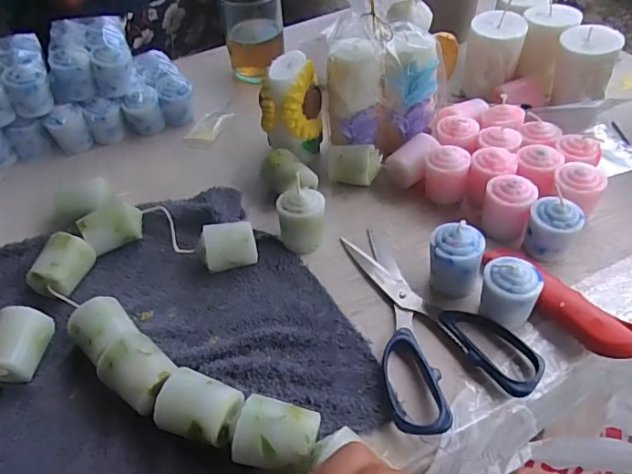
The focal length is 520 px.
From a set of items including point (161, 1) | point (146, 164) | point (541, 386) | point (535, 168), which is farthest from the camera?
point (161, 1)

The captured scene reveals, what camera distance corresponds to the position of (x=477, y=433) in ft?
1.077

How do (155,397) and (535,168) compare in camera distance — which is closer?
(155,397)

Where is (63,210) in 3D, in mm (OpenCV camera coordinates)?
(-224, -24, 463)

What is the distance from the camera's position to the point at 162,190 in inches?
19.77

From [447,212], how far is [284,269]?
0.154 m

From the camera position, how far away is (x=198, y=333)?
14.99 inches

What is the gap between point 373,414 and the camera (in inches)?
12.93

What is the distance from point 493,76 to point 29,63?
1.527 ft

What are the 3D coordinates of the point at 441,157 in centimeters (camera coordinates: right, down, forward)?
(10.8, -6.8, 44.8)

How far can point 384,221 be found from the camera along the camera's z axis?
45.8cm

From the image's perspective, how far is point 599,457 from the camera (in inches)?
17.28

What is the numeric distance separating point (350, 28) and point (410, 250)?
0.643 feet

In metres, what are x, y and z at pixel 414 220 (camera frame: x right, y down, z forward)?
(0.086, -0.015, 0.457)

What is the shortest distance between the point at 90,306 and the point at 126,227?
0.092 metres

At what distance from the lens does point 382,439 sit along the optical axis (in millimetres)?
321

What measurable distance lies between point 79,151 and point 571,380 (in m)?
0.512

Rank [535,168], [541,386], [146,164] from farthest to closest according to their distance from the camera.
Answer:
1. [146,164]
2. [535,168]
3. [541,386]

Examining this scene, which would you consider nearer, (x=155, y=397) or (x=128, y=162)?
(x=155, y=397)

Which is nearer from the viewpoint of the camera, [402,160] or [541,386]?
[541,386]

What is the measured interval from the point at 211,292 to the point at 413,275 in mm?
158

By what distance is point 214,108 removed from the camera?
60.3cm

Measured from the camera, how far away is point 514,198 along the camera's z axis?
40.6 centimetres
